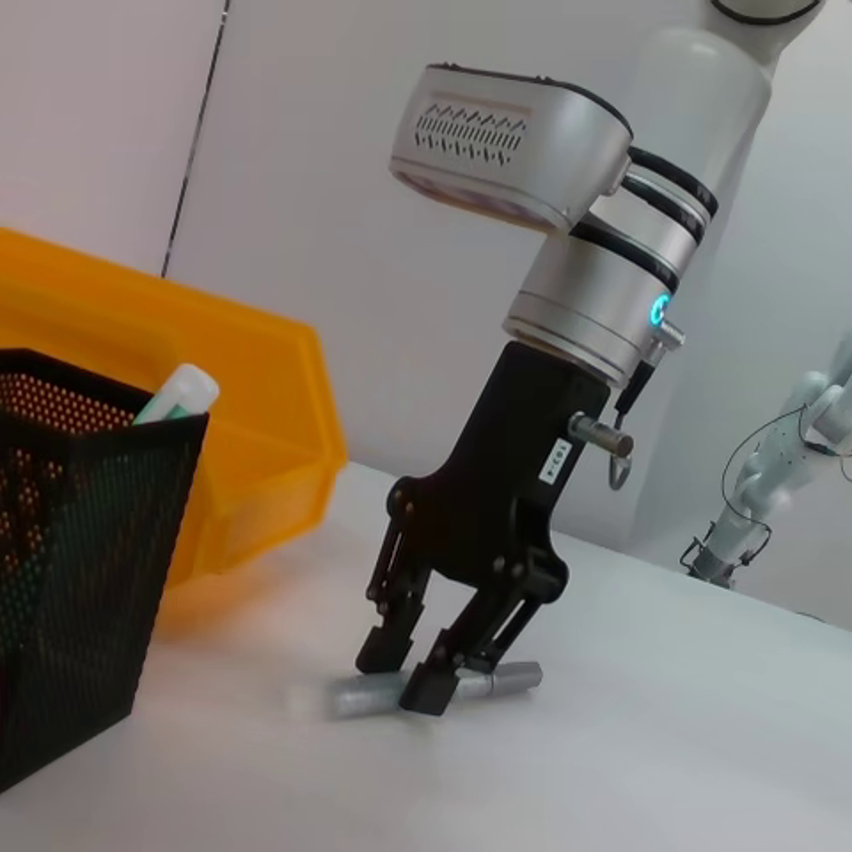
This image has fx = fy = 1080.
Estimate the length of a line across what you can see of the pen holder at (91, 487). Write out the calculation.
True size ≈ 11.6 cm
Edge pixels: (101, 377), (101, 732)
Size in pixels = 732 - 377 = 355 px
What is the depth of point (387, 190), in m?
0.803
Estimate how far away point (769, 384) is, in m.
2.460
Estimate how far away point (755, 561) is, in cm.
254.8
